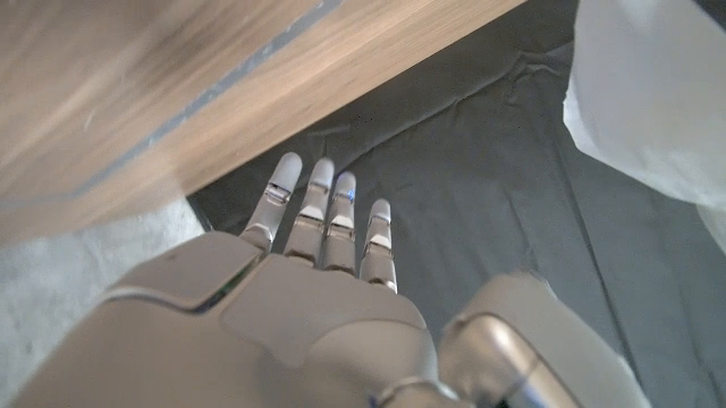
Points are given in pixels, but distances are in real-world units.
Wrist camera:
**Please compute the straight-line distance between the spot at pixel <208, 35> and the spot at pixel <635, 200>. No need to be exact.**
Estimated: 597 mm.

**Please report the distance between the lens and the spot at pixel <459, 88>. No need to be exact.**
Approximately 441 mm.

**Say whether the spot at pixel <440, 135> sits closer to the lens than the spot at pixel <208, 35> does. Write 1 for yes and 0 for no.**
0

**distance from camera to the spot at pixel <635, 200>? No need to be exact.**
Looks like 405 mm.

**Can you estimate how far the spot at pixel <483, 85> is from the spot at pixel <230, 105>? No need to be exact.**
I get 394 mm.

**Give the depth of the spot at pixel <79, 163> relative to the camera. No need to be exact.**
It's roughly 266 mm from the lens.

**Is the spot at pixel <230, 105> located more distant from the camera compared to the spot at pixel <483, 85>? Write 1 for yes and 0 for no.**
0

**How far from the spot at pixel <459, 88> is the spot at pixel <79, 163>? No need to be exact.**
Looks like 520 mm.

